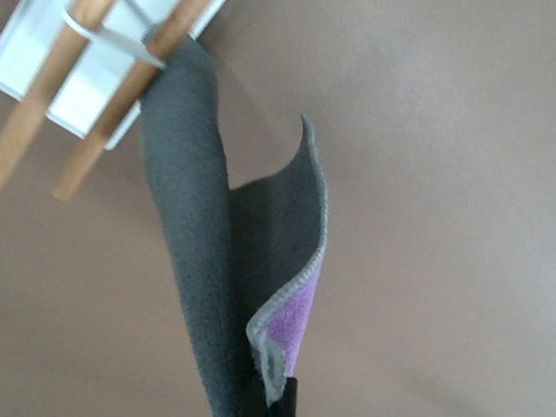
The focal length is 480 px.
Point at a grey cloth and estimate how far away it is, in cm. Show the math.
Pixel: (247, 243)
Opposite edges: (167, 240), (324, 198)
Span in the image = √((324 - 167)² + (240 - 198)²) = 163 px
Actual span ≈ 7.0 cm
Depth = focal length × actual span / span in the image = 480 × 7.0 / 163 = 20.6 cm
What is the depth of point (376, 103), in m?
0.439
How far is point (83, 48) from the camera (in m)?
0.248
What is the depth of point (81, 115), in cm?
39.2
